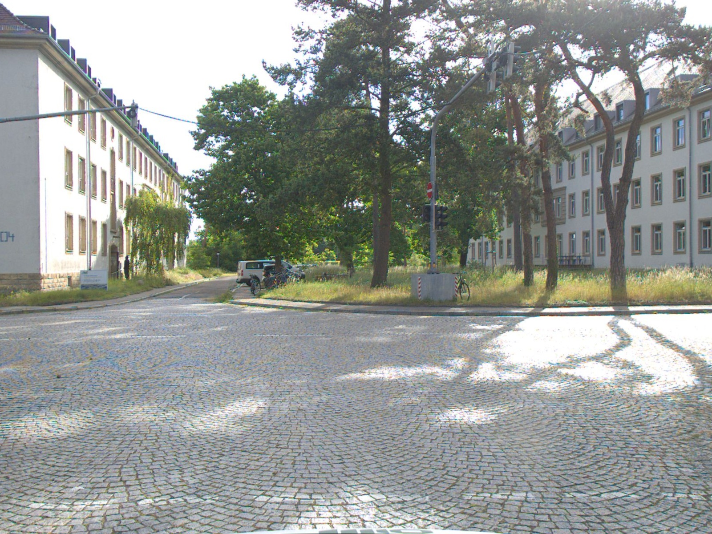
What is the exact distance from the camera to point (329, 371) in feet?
34.0

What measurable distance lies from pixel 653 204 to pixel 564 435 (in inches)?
2063

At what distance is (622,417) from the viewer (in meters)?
7.41

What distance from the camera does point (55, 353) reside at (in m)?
12.6

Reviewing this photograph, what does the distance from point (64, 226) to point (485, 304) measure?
25086 mm

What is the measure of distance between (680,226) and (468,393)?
159 feet

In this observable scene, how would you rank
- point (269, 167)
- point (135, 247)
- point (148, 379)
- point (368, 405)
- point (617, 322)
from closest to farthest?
1. point (368, 405)
2. point (148, 379)
3. point (617, 322)
4. point (269, 167)
5. point (135, 247)

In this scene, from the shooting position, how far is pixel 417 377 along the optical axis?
9.76 metres

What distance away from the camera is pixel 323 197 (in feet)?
97.1

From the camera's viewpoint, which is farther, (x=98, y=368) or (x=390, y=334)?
(x=390, y=334)

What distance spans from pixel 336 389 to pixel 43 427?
3.44 m

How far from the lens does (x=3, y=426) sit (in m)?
6.83

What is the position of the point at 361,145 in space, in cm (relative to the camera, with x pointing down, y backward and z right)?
(-476, -2961, 21)

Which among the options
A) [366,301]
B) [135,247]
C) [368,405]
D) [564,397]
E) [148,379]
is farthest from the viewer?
[135,247]

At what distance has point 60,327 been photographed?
1753 centimetres

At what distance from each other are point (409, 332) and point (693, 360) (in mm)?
6040

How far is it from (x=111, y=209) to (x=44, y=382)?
44.1 metres

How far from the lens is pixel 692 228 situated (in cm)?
4958

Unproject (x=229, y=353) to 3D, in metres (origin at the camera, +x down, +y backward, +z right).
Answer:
(1.42, -12.30, -2.18)

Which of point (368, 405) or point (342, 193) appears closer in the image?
point (368, 405)

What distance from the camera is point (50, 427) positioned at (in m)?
6.87

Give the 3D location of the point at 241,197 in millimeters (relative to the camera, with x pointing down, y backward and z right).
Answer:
(-3940, -42729, -6822)

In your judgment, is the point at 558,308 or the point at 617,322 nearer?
the point at 617,322
